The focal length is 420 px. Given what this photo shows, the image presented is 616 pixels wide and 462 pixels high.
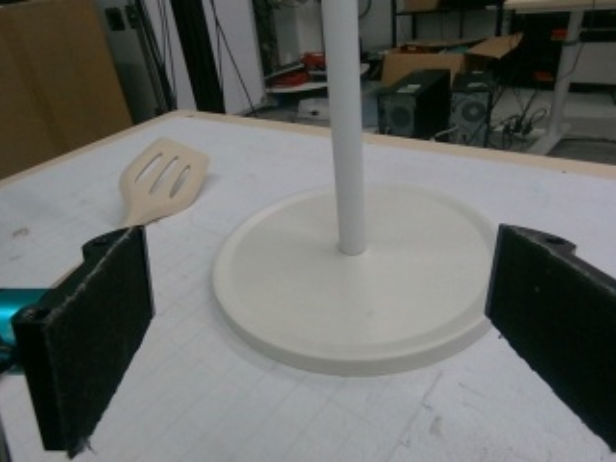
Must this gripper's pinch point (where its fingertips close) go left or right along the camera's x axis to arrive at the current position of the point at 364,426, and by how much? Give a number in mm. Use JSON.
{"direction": "right", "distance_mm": 27}

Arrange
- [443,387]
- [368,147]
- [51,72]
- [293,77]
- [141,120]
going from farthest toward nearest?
[293,77]
[141,120]
[51,72]
[368,147]
[443,387]

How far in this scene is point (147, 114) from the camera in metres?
2.381

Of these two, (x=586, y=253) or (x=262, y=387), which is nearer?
(x=262, y=387)

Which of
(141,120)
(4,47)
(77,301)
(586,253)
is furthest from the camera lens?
(141,120)

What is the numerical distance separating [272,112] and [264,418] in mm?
2909

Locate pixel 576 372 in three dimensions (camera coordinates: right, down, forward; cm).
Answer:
(4.6, 2.5, 7.6)

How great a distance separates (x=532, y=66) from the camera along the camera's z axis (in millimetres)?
2690

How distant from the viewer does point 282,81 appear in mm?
3040

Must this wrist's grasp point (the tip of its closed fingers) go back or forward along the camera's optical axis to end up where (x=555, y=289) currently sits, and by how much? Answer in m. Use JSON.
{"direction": "back", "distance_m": 0.032}

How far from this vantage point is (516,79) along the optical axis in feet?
9.033

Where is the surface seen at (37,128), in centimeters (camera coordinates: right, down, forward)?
(-118.2, -45.0, 173.0)

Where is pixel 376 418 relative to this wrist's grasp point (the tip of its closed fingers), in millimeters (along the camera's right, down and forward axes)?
(33, 85, 94)

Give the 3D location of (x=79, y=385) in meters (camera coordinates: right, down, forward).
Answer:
(-0.036, 0.025, 0.063)

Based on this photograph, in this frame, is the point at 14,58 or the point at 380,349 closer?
the point at 380,349

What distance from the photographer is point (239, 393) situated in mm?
226

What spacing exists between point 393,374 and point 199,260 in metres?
0.182

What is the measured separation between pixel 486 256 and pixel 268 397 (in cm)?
16.7

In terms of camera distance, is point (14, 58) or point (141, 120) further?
point (141, 120)

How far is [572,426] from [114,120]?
216.1cm

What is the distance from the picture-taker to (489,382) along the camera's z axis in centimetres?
21.8

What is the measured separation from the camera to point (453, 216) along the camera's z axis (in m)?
0.329

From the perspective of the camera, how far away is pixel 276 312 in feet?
0.854

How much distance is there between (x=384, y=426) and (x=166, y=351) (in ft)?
0.452

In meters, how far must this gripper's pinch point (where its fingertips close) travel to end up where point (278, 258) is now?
0.197

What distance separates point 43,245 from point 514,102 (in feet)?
8.410

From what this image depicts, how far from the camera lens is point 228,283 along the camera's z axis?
11.35 inches
